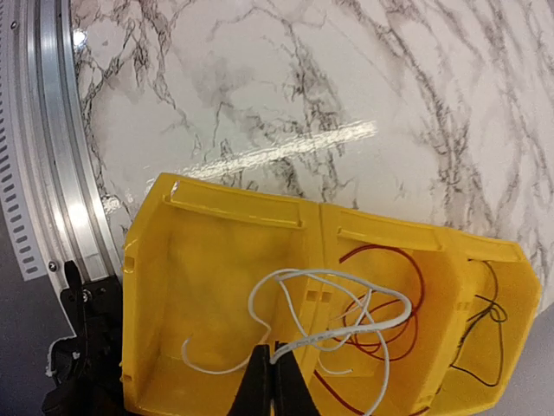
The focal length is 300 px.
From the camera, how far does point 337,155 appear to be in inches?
9.84

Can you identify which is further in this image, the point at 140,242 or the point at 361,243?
the point at 361,243

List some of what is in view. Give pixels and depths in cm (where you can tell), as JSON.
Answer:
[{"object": "black wire", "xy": [493, 313]}, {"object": "white cable", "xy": [328, 274]}, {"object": "metal rail", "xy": [51, 174], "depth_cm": 22.9}, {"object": "red wire", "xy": [390, 247]}]

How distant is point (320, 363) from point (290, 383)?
22.0 centimetres

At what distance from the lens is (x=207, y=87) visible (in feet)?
0.773

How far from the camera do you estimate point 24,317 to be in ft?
0.768

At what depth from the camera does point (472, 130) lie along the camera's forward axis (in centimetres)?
26.3

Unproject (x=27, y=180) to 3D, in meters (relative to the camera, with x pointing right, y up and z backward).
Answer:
(-0.238, 0.025, -0.226)

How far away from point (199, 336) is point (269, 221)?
13.4cm

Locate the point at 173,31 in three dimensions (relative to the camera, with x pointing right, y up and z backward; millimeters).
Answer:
(-87, 156, -228)

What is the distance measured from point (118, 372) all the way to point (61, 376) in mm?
118

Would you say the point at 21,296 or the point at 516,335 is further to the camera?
the point at 21,296

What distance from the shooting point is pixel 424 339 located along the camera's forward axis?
211 millimetres

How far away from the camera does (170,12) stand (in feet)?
0.742

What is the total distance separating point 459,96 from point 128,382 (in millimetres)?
400

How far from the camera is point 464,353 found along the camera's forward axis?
10.49 inches

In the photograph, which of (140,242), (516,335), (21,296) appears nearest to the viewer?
(140,242)

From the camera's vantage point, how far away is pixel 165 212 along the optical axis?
8.19 inches
